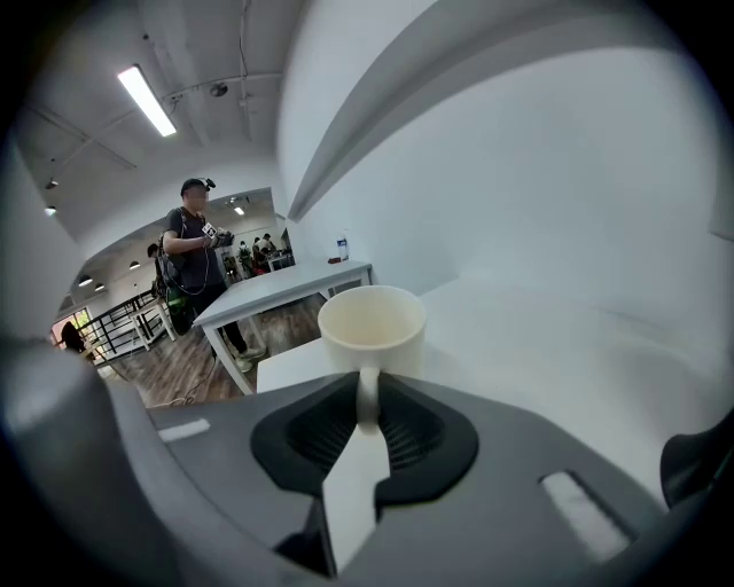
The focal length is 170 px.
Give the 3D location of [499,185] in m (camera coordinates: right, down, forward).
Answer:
(0.313, -0.255, 0.324)

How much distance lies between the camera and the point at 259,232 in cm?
356.0

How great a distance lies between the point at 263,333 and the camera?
1955 millimetres

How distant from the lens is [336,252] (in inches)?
56.48

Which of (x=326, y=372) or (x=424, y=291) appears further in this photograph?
(x=424, y=291)

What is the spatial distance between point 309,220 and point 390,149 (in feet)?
5.27

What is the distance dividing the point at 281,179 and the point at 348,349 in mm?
3175

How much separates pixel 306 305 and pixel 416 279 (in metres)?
2.21

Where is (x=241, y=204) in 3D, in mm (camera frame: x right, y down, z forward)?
(-2951, -1948, 3167)

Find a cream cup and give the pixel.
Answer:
(372, 327)

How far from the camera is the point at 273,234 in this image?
3.65 m

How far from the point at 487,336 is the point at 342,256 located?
1.12 m

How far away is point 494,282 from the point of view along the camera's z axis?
418mm

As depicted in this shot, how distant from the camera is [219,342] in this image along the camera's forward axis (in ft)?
2.27

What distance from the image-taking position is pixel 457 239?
486 mm

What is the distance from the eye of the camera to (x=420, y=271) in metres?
0.67

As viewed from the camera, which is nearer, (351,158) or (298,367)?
(298,367)

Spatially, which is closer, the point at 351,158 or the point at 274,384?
the point at 274,384
